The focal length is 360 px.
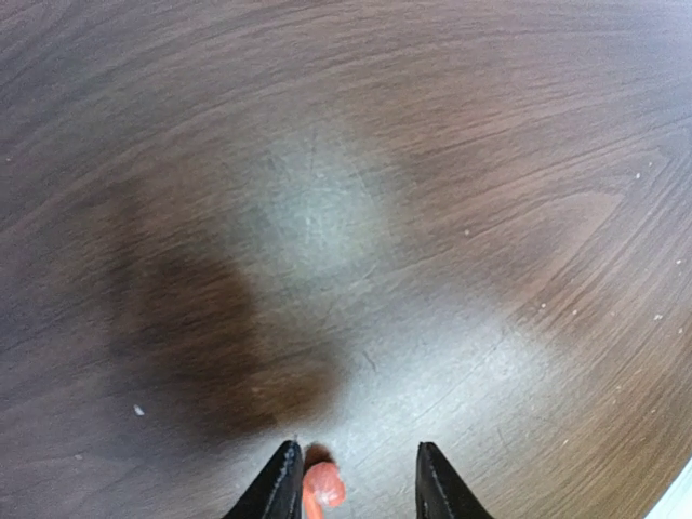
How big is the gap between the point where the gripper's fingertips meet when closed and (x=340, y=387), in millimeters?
37

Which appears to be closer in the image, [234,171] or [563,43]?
[234,171]

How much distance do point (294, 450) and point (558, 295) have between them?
13.5 centimetres

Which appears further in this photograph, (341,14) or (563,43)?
(563,43)

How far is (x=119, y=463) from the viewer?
106 millimetres

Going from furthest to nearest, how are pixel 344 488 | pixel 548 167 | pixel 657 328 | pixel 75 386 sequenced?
pixel 657 328, pixel 548 167, pixel 344 488, pixel 75 386

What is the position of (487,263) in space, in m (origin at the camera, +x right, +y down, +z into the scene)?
(0.054, -0.003, 0.143)

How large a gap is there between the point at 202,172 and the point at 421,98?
0.295 ft

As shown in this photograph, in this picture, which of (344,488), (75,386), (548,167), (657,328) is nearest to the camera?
(75,386)

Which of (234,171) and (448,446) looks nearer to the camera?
(234,171)

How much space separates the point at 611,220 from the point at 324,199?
0.157m

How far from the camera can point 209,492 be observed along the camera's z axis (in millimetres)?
115

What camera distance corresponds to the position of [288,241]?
12.3 centimetres

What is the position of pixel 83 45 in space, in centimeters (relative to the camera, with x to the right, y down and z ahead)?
(-11.2, -9.2, 10.1)

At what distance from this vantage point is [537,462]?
0.502 feet

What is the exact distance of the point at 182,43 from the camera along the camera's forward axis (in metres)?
0.112

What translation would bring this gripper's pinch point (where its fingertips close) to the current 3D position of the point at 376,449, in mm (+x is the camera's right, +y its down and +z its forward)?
(7, 17, 38)

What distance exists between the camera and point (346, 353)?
12.8 cm

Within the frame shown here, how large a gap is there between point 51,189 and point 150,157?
4.3cm

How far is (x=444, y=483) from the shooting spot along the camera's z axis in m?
0.069

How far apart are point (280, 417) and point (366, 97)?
0.407 feet

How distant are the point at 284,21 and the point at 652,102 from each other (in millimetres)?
256

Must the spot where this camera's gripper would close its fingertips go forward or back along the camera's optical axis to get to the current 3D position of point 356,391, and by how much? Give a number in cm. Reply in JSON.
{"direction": "forward", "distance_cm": 3.6}

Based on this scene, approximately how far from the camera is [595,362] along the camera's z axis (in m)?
0.162

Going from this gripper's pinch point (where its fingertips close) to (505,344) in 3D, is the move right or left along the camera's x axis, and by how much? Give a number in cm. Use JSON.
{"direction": "right", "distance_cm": 6.4}

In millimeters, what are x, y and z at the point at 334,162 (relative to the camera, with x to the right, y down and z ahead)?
(-7, -39, 127)

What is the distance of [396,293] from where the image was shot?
13.3 centimetres
